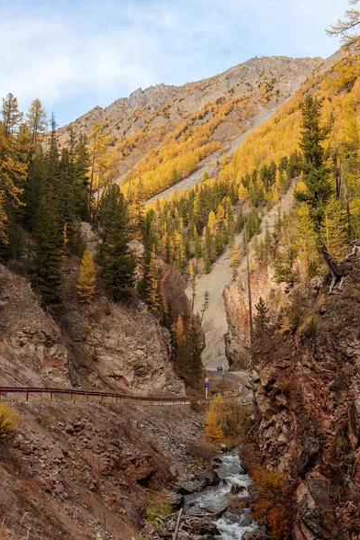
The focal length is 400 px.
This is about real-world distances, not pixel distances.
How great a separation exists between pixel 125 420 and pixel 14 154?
73.2ft

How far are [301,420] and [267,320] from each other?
736 inches

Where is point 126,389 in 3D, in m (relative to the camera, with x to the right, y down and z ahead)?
(-5.44, 12.13, 40.08)

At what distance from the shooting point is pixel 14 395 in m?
19.3

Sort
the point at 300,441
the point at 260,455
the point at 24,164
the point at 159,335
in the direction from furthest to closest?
the point at 159,335, the point at 24,164, the point at 260,455, the point at 300,441

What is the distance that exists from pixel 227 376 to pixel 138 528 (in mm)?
52646

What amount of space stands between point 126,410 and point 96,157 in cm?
4362

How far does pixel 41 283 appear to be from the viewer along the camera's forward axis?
115ft

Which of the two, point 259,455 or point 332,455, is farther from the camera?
point 259,455

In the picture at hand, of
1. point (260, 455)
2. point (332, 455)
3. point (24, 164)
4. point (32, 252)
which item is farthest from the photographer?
point (32, 252)

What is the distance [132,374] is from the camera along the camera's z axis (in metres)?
41.6

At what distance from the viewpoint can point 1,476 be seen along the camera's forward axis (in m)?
12.1

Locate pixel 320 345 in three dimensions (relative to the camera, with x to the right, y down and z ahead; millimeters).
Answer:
(6298, 3410, 17843)

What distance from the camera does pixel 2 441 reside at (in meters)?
14.4

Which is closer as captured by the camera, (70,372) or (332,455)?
(332,455)

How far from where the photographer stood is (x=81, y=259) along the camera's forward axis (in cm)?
4547

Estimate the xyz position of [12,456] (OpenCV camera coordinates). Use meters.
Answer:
(-5.96, 6.64, 14.07)

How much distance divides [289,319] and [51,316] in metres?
21.4

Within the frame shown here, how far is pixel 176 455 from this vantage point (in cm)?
2931

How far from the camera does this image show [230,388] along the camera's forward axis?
59424 millimetres

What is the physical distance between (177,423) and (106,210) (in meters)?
30.4

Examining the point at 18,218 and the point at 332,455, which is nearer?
the point at 332,455

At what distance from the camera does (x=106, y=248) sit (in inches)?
1827
